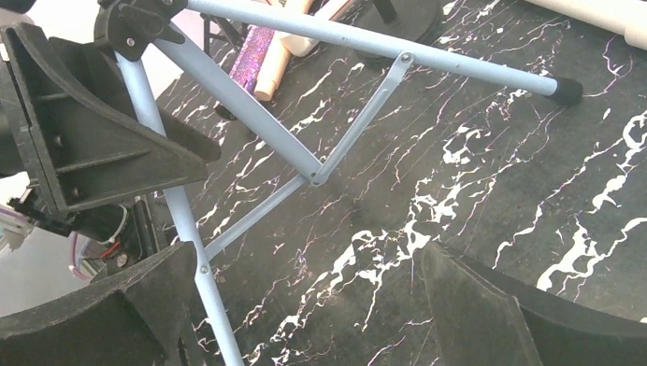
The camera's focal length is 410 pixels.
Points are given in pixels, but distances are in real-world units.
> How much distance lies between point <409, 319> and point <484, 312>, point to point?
23.4 cm
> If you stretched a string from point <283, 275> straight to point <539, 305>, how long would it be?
33.8 cm
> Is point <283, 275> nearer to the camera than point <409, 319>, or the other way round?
Point <409, 319>
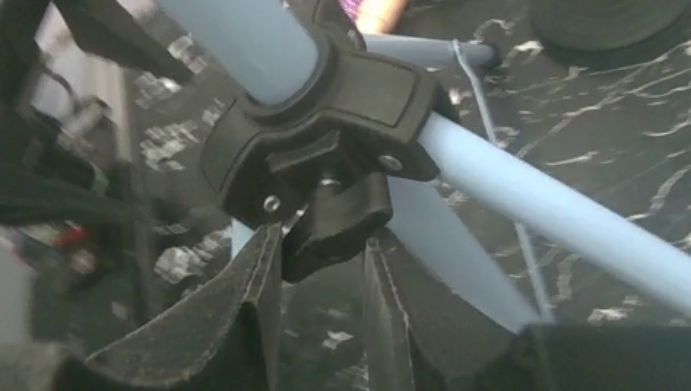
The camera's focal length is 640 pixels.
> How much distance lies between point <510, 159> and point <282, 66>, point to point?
5.5 cm
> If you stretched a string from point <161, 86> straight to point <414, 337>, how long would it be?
61.5 cm
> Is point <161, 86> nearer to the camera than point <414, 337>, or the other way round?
Point <414, 337>
